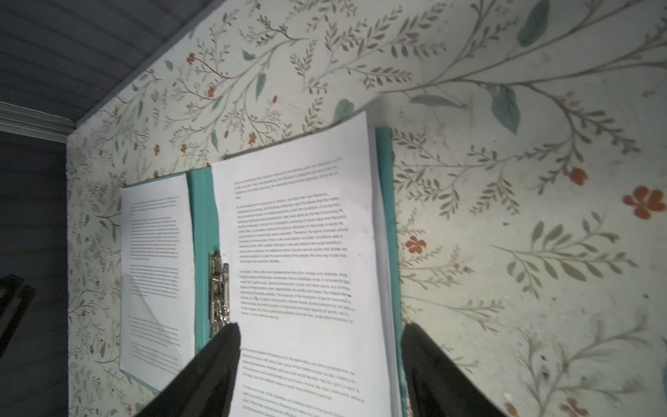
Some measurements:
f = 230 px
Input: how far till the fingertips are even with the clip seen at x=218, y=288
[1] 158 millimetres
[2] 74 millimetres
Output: 1
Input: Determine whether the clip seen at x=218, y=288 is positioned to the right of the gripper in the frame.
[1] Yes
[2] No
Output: 2
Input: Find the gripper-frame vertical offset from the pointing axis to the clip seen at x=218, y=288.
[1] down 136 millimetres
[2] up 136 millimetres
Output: 1
